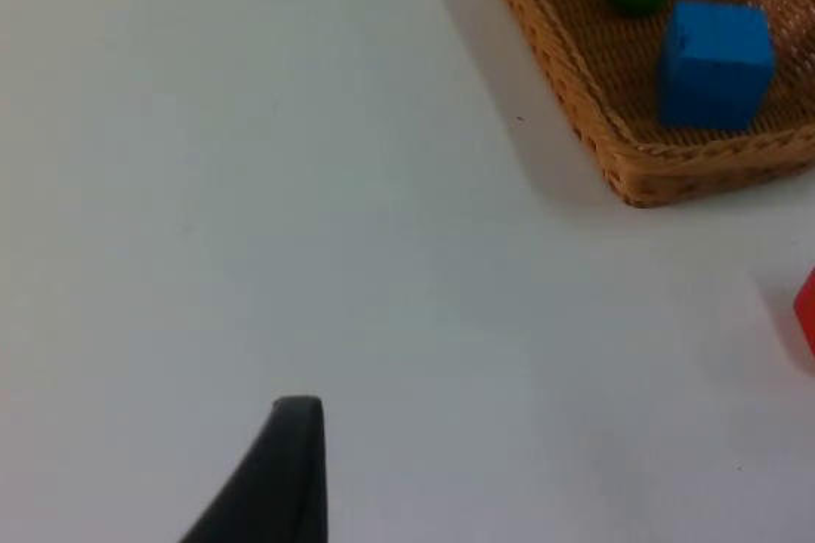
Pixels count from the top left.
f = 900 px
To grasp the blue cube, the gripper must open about 6.2 cm.
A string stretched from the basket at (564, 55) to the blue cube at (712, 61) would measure 7.7 cm.
